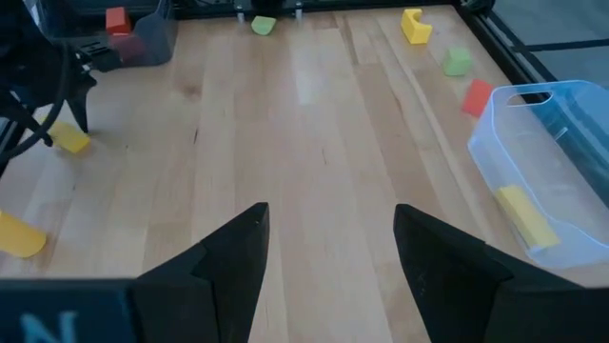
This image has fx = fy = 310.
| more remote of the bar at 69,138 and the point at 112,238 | the bar at 69,138 |
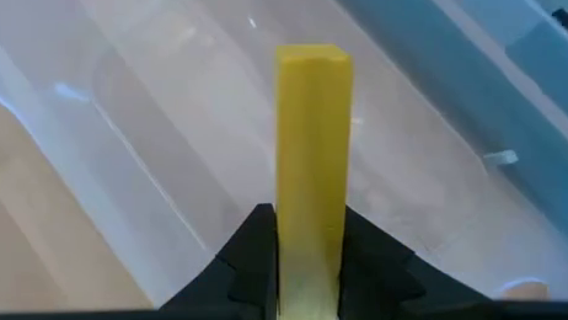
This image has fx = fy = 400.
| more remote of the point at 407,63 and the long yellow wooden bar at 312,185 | the point at 407,63 |
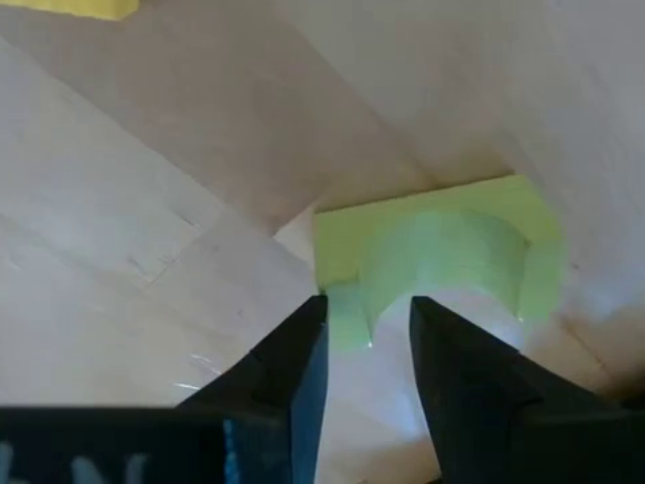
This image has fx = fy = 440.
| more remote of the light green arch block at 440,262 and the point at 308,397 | the light green arch block at 440,262 |
